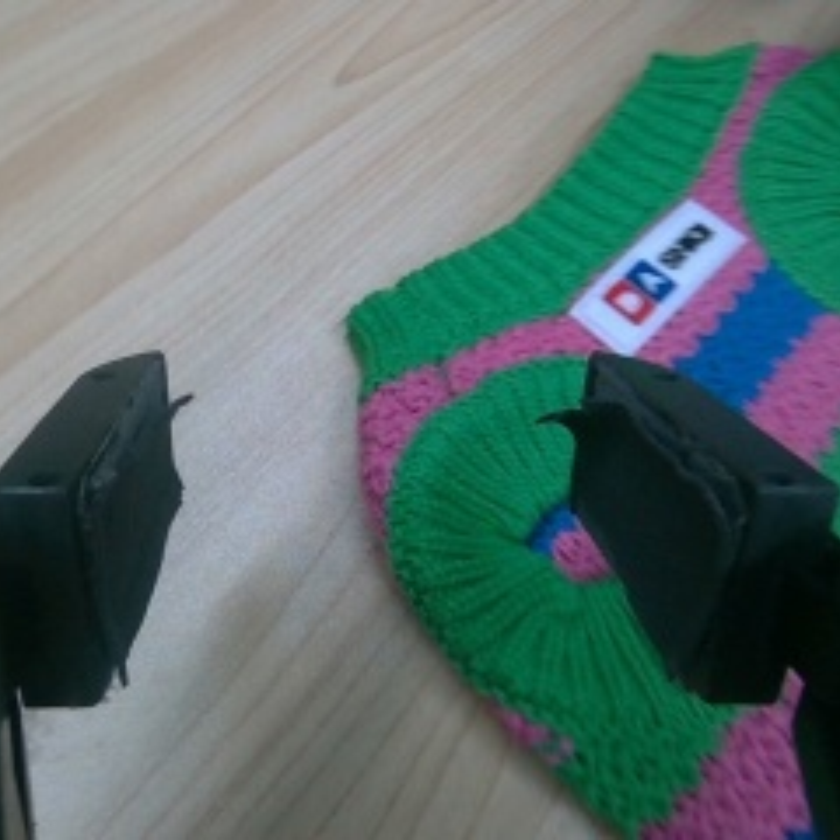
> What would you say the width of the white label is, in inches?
0.6 inches.
